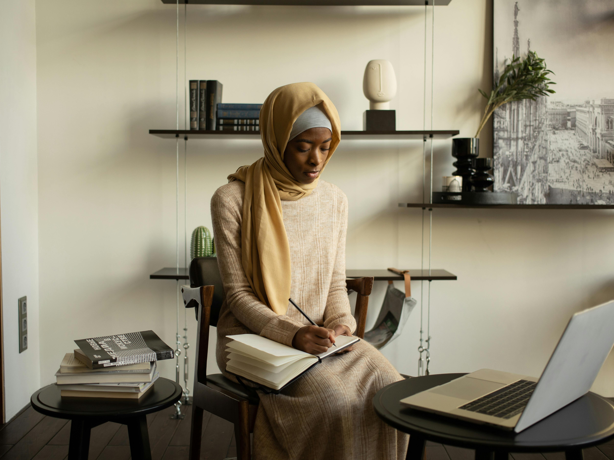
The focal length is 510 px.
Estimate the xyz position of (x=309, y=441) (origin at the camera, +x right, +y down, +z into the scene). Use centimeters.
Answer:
(1, 51, 122)

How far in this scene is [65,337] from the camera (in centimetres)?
263

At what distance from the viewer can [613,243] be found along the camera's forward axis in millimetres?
2643

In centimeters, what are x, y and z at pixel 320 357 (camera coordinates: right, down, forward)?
(3, 32, 129)

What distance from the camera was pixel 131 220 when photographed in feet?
8.56

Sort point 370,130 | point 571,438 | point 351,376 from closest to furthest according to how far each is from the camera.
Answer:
point 571,438 → point 351,376 → point 370,130

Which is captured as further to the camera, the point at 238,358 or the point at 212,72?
the point at 212,72

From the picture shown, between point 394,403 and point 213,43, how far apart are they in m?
2.15

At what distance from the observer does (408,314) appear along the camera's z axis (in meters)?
2.38

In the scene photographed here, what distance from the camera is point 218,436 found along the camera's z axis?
7.16 ft

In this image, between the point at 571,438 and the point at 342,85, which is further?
the point at 342,85

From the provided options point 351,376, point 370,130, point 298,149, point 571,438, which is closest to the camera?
point 571,438

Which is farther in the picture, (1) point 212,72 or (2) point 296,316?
(1) point 212,72

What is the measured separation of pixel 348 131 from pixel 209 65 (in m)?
0.80

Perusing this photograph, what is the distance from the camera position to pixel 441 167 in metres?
2.62

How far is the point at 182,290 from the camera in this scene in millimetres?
1551

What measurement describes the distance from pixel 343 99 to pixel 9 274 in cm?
178

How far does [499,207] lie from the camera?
7.95 feet

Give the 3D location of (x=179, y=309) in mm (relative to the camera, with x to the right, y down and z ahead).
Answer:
(-655, 410, 2632)

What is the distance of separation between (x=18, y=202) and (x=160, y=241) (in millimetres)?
667

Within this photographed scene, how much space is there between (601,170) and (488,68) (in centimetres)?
76

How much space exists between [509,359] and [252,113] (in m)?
1.83

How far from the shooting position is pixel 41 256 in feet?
8.56
